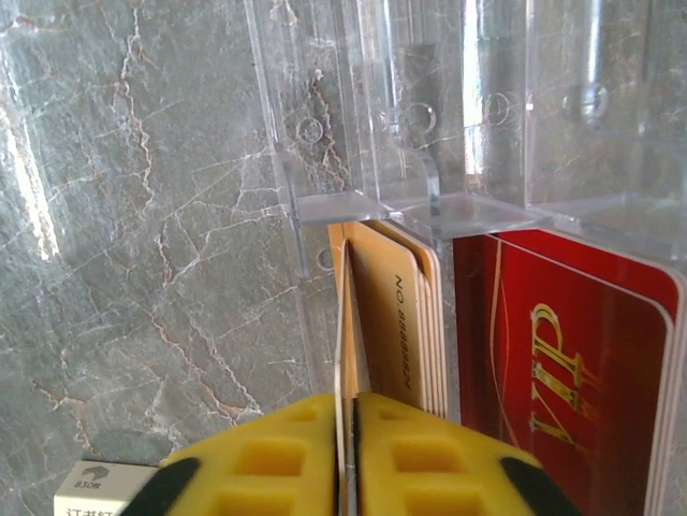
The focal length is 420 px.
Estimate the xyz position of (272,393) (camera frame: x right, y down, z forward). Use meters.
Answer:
(-0.025, 0.046, 0.139)

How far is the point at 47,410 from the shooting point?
0.136 metres

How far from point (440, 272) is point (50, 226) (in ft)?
0.364

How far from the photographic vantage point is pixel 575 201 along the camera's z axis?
12.6cm

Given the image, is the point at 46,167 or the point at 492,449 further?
the point at 46,167

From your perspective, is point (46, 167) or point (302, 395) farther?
point (302, 395)

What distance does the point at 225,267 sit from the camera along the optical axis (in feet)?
0.410

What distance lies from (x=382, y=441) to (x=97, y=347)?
105 millimetres

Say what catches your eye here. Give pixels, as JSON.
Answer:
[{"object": "thin tan card", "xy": [346, 324]}, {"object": "glossy red card", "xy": [569, 367]}, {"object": "clear acrylic organiser", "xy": [354, 129]}]

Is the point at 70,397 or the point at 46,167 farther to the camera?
the point at 70,397

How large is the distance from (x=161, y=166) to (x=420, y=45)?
0.252 ft

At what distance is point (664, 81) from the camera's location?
0.117m

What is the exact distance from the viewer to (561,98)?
0.117 m

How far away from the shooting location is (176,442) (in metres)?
0.143

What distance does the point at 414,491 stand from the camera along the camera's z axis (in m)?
0.057

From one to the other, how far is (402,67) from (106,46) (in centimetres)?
7.6

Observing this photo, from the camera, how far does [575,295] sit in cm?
7.2

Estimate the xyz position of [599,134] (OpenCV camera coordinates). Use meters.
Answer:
(0.073, -0.035, 0.121)
